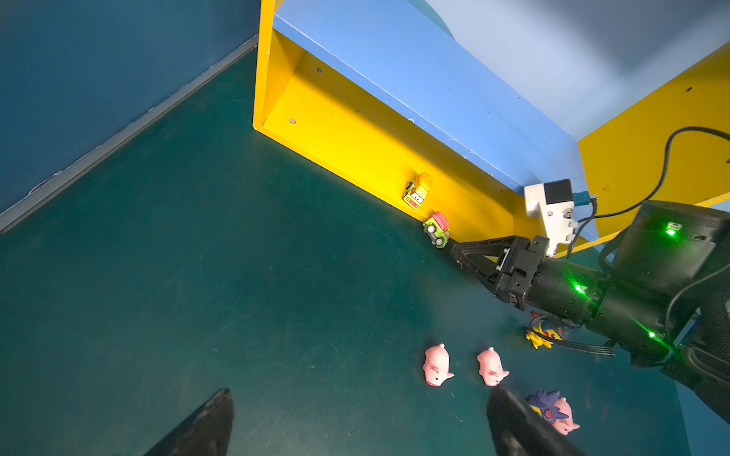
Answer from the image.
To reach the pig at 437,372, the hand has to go right.
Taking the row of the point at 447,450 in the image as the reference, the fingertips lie above it.
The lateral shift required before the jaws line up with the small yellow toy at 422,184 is 9 cm right.
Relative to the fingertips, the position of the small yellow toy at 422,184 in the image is higher.
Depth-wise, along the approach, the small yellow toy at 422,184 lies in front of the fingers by 33 cm.
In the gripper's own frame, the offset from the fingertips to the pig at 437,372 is 10 cm right, 19 cm down and 16 cm forward.
